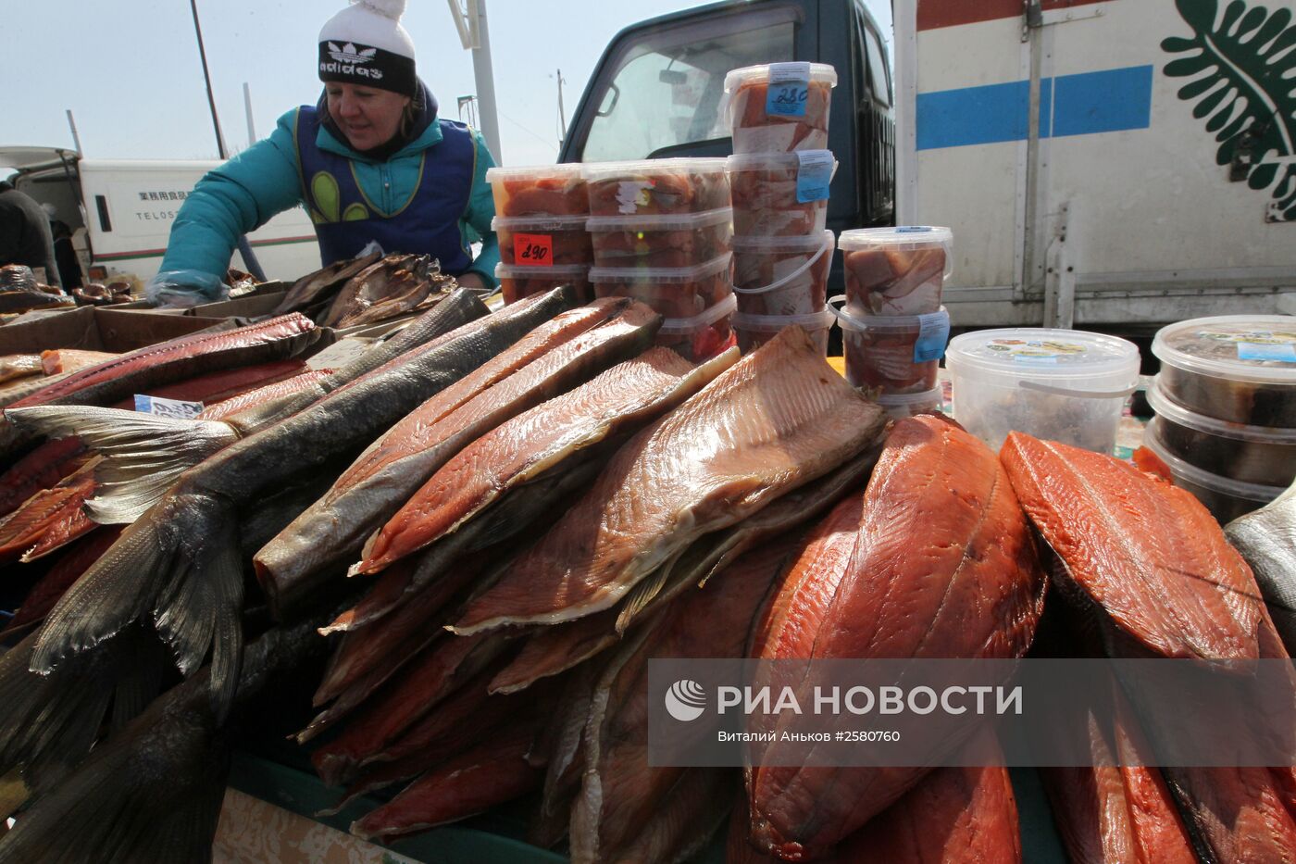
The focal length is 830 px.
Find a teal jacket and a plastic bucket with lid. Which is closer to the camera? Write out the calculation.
Teal jacket: pixel (281, 191), depth ≈ 143.8 cm
Plastic bucket with lid: pixel (1040, 384), depth ≈ 72.3 cm
Comparison: 72.3 < 143.8
Answer: plastic bucket with lid
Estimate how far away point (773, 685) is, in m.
0.455
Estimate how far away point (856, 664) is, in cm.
44.7
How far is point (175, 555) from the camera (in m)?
0.551
